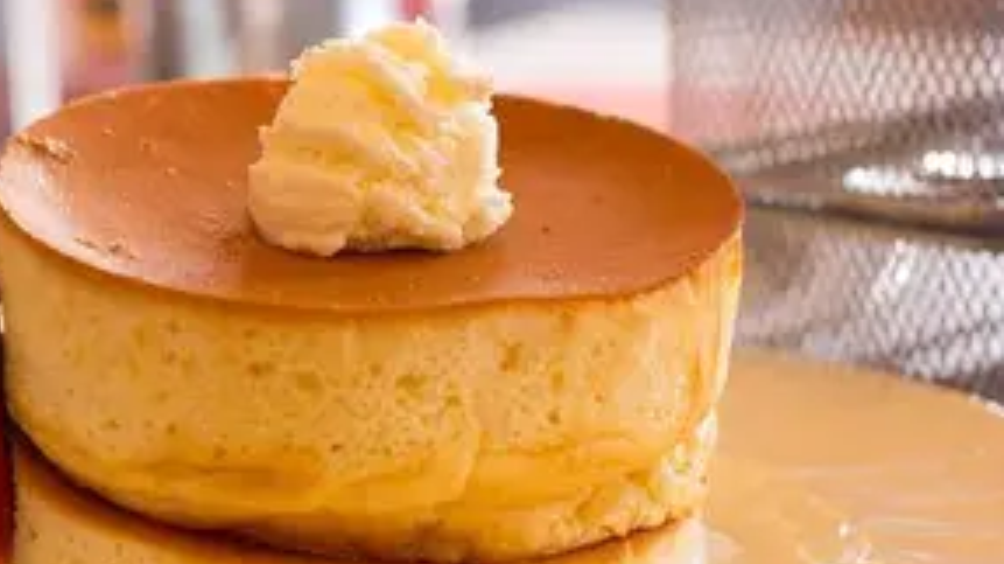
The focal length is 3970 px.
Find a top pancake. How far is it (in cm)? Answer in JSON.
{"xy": [211, 246], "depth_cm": 63.8}
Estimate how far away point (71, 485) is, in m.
0.643
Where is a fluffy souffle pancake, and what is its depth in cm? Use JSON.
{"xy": [369, 338], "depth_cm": 60.1}
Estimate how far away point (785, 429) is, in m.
0.731
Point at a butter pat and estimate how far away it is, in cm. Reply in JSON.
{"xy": [379, 148], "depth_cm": 63.4}
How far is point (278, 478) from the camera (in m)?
0.607
